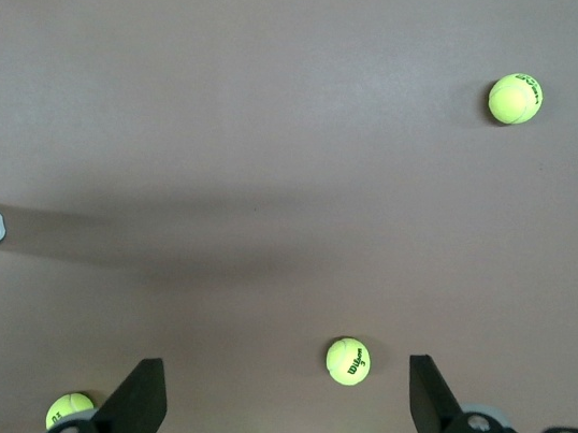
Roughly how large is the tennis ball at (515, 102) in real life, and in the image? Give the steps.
Physical span: about 6.6 cm
Endpoints: (510, 74), (520, 123)
Span in pixels = sqrt((520 - 510)^2 + (123 - 74)^2) = 50 px
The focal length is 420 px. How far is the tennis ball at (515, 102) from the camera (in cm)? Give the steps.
Depth = focal length * physical span / span in pixels = 420 * 6.6 / 50 = 55.4 cm
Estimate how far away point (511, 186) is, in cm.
62.2
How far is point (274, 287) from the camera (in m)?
0.660
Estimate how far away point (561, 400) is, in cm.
68.8
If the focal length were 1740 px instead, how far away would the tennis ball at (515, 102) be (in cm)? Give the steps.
Depth = focal length * physical span / span in pixels = 1740 * 6.6 / 50 = 229.7 cm
